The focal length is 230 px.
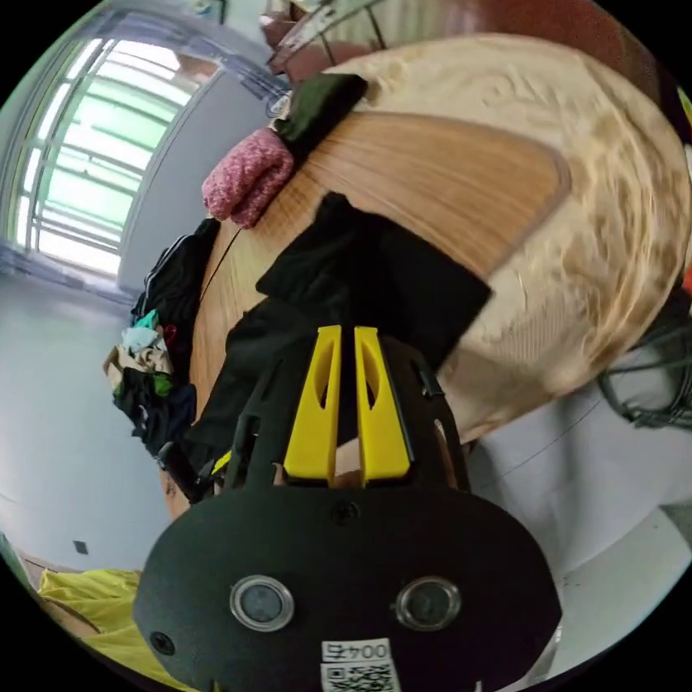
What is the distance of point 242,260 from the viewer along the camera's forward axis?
2.010 ft

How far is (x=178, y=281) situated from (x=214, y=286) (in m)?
0.261

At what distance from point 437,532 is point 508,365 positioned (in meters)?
0.196

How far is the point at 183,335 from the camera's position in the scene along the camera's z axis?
820mm

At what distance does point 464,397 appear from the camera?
0.213m

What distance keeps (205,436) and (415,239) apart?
67.8 cm

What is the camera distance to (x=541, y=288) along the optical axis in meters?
0.157

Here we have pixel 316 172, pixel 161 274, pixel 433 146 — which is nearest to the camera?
pixel 433 146

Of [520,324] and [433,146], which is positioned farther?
[433,146]

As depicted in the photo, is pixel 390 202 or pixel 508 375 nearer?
pixel 508 375

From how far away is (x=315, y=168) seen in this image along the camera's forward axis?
1.525ft

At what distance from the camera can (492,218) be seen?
18.8cm

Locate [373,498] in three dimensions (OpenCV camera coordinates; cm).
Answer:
(0.7, 3.7, 4.9)

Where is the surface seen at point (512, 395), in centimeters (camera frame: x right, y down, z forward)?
(17.3, 5.3, 20.0)

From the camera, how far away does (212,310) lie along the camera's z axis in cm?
70.5

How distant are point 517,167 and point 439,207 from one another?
0.359 ft

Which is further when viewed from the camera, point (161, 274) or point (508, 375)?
point (161, 274)

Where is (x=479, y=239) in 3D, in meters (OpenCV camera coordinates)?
(0.138, -0.108, 0.197)

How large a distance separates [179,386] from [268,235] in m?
0.670

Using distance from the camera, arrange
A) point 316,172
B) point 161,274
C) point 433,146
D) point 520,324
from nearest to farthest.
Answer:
point 520,324, point 433,146, point 316,172, point 161,274

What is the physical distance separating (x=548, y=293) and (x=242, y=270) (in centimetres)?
66.7

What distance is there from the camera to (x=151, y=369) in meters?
0.726

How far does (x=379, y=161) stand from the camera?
12.61 inches
